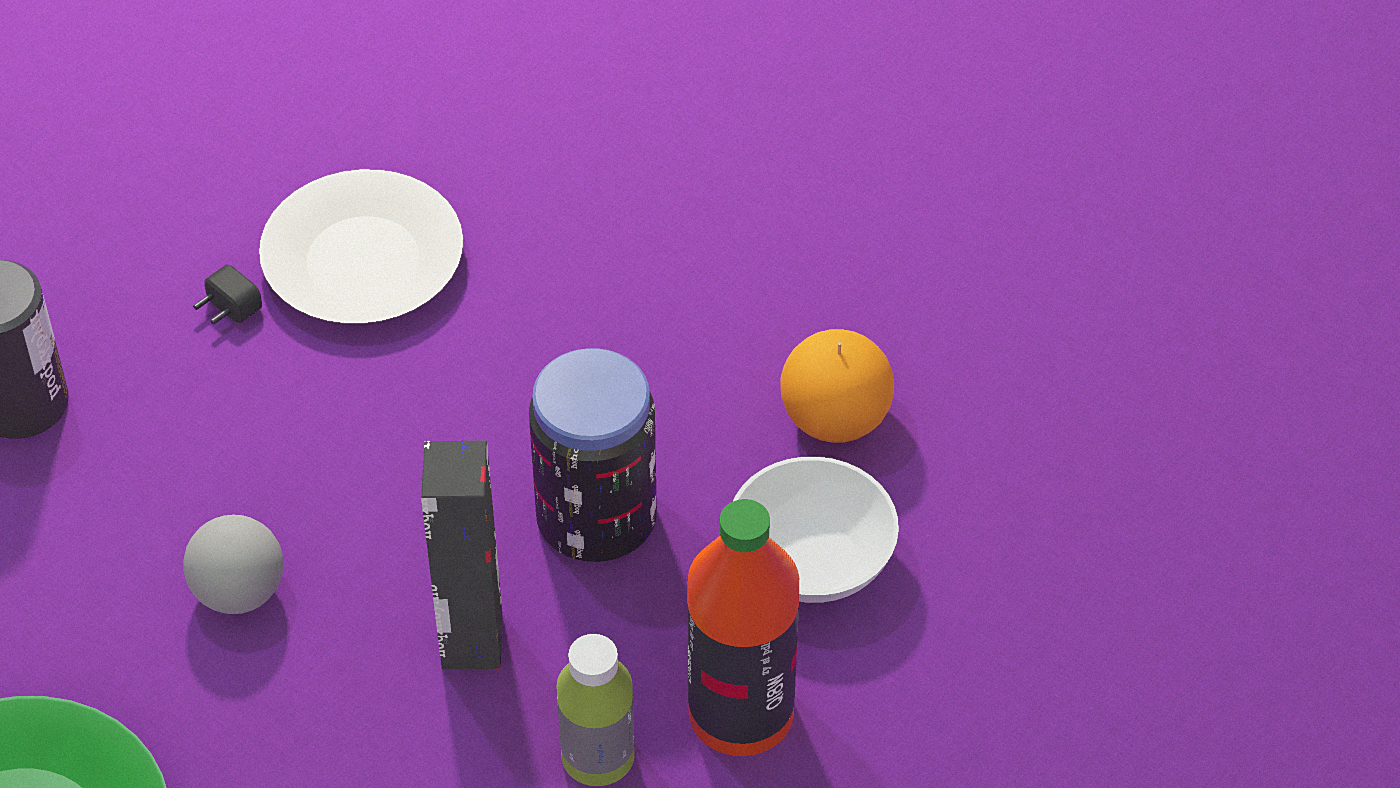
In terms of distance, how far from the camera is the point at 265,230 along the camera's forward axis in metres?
2.236

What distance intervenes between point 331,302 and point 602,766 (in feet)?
1.459

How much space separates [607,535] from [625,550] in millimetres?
27

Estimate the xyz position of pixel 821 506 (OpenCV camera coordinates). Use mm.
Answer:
(83, 77, 2094)

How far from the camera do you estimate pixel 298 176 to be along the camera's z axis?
90.33 inches

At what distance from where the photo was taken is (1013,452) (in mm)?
2136

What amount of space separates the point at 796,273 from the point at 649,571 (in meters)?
0.283

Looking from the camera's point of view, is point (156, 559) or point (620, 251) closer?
point (156, 559)

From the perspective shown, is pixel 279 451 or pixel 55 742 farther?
pixel 279 451

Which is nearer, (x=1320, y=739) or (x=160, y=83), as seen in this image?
(x=1320, y=739)

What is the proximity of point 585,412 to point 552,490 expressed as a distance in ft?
0.231

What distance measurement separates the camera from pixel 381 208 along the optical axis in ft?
7.431

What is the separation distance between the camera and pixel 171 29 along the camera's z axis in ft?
7.838

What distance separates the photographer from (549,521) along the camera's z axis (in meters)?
2.057

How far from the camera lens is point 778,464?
207.9 cm

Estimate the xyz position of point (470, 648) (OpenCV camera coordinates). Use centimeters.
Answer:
(-14.9, 16.6, 200.5)

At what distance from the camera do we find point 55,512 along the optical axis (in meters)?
2.104
